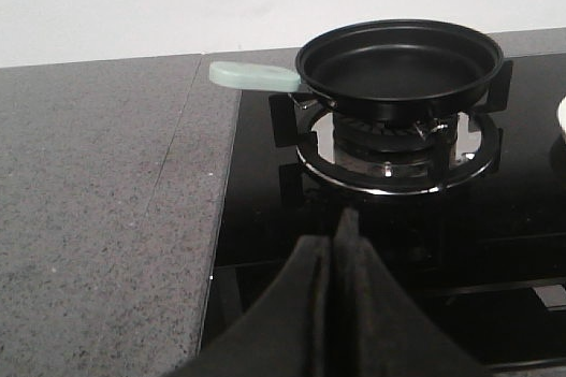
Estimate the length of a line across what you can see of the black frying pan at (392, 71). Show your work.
Real span ≈ 20.3 cm
Edge pixels: (209, 72), (498, 72)
Span in pixels = 498 − 209 = 289 px
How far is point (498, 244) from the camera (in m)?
0.35
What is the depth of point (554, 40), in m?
0.69
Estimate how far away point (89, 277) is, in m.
0.35
